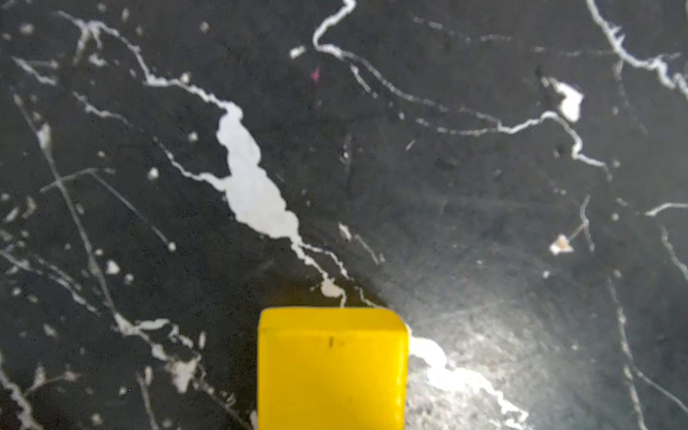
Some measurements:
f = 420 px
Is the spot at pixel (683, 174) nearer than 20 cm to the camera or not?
Yes
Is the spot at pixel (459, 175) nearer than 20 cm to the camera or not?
Yes
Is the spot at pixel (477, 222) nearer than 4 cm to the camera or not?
No
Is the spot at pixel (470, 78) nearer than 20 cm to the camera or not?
Yes
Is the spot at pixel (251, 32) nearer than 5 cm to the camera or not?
No
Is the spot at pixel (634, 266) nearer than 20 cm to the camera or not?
Yes
